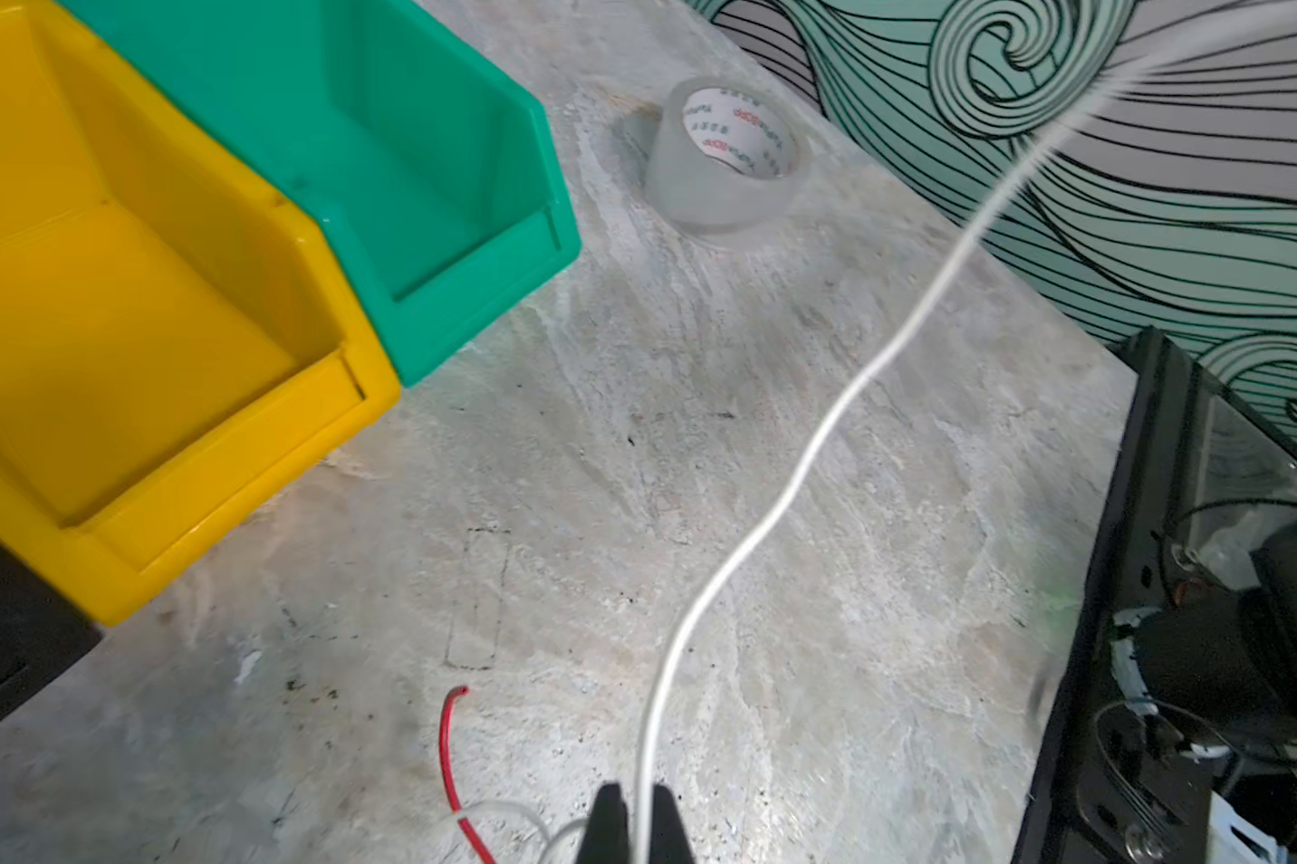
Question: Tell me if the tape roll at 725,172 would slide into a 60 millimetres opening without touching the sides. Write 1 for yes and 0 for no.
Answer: 0

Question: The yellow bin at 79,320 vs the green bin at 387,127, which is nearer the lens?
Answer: The yellow bin, I think.

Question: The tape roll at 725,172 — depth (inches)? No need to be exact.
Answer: About 14 inches from the camera.

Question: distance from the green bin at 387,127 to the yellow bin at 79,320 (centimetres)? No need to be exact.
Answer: Best guess: 17 centimetres.

